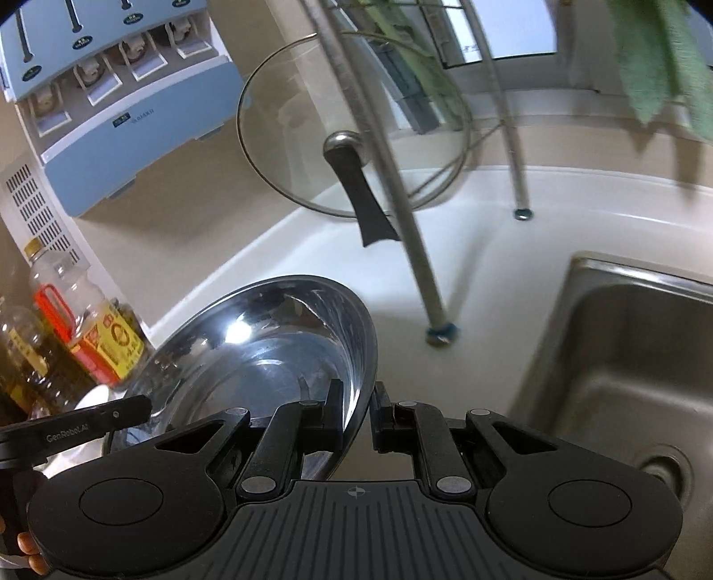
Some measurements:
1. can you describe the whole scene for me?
it's a kitchen counter with a metal sink on the right and a shiny steel bowl held at the black gripper's jaws. a glass lid with a dark handle leans behind a metal rack, and green cloth hangs near the window. on the left there are some bottles and a blue dispenser on the wall.
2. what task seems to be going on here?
it looks like the gripper is moving a steel bowl near the sink.
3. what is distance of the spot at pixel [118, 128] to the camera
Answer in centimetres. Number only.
28.8
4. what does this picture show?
a black gripper at a white kitchen counter, with a shiny metal bowl tilted between its jaws and a sink off to the right.
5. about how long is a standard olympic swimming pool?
it's 50 meters long.
